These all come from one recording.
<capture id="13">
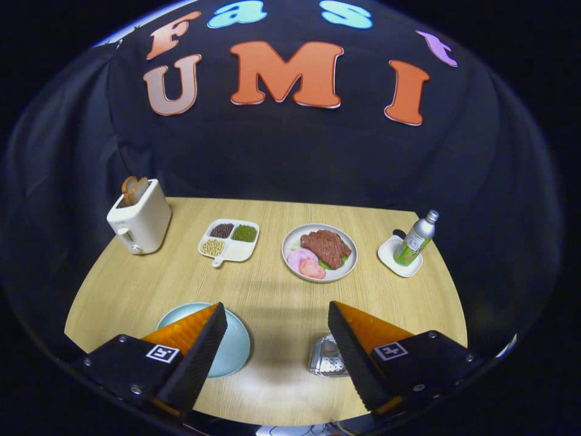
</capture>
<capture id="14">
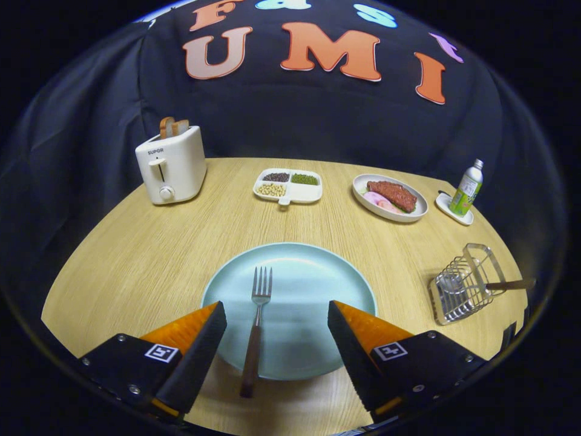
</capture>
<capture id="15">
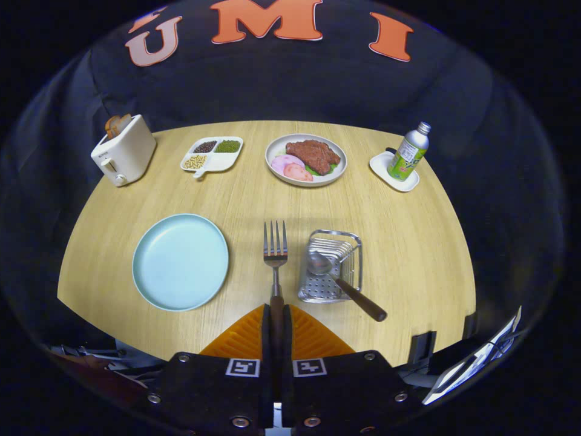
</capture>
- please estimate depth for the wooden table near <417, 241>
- 35.4 centimeters
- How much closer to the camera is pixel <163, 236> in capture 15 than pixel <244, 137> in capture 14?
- 34.8 centimeters
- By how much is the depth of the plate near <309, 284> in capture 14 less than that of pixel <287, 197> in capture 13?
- 53.4 centimeters
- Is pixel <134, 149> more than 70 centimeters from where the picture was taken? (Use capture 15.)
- No
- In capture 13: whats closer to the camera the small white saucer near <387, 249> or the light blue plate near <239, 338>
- The light blue plate
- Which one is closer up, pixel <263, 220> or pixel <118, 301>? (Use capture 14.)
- Pixel <118, 301>
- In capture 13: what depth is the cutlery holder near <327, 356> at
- 26.2 centimeters
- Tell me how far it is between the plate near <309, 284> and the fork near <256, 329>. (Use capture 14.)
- 10.0 centimeters
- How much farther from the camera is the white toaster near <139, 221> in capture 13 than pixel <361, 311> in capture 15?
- 11.1 centimeters
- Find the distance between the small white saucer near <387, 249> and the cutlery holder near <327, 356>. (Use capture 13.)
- 37.2 centimeters
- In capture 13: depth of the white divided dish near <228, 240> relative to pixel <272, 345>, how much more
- 20.9 centimeters
